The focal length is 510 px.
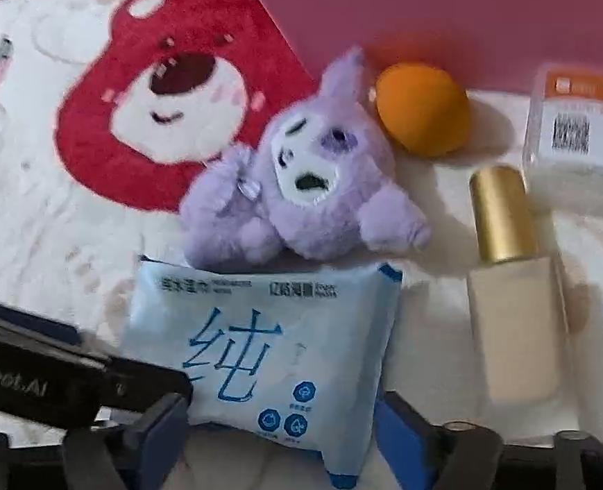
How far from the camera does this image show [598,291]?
0.176 m

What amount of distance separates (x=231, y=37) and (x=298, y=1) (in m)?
0.121

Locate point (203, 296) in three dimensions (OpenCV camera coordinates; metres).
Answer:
(-0.041, 0.021, 0.216)

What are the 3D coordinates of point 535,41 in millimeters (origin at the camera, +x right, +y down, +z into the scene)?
(99, -88, 192)

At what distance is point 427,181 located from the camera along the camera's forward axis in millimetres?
227

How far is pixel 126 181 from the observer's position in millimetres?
294

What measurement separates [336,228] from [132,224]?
0.131 m

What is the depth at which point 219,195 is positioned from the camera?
223mm

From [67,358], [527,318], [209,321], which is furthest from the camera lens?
[209,321]

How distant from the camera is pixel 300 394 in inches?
6.85

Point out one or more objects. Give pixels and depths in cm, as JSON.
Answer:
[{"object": "blanket", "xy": [8, 196], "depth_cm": 34.1}, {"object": "plush", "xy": [307, 182], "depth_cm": 20.7}, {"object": "pink box", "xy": [529, 2], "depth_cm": 17.4}]

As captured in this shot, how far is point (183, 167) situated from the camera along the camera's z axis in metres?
0.283

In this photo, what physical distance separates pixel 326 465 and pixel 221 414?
4.2 centimetres

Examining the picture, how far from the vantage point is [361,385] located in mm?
181

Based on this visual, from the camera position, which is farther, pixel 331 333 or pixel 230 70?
pixel 230 70

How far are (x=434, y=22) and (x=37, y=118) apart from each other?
1.052ft

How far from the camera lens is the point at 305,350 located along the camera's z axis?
185 millimetres

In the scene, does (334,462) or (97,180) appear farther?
(97,180)
